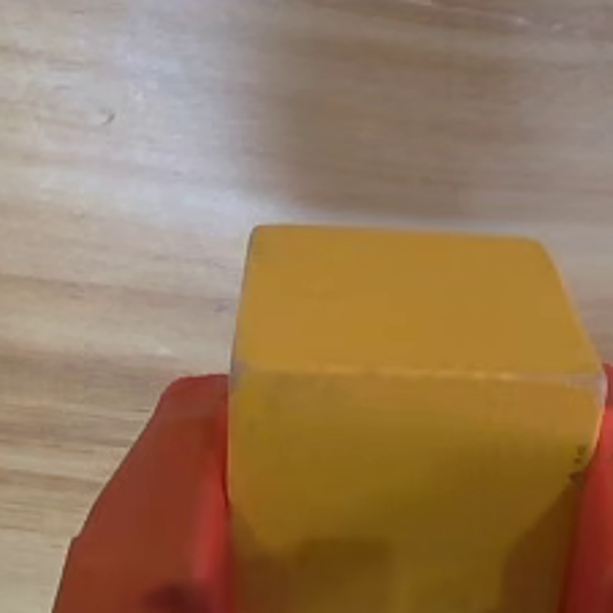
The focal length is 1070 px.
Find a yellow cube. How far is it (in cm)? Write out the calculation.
Position in the image: (413, 370)
Opposite edges: (227, 438), (591, 453)
Span in pixels = sqrt((591 - 227)^2 + (453 - 438)^2) = 364 px
True span ≈ 4.1 cm
Distance from the camera = focal length * true span / span in pixels = 1070 * 4.1 / 364 = 12.1 cm
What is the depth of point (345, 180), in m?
0.191
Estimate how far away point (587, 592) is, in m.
0.116
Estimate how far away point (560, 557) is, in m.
0.126
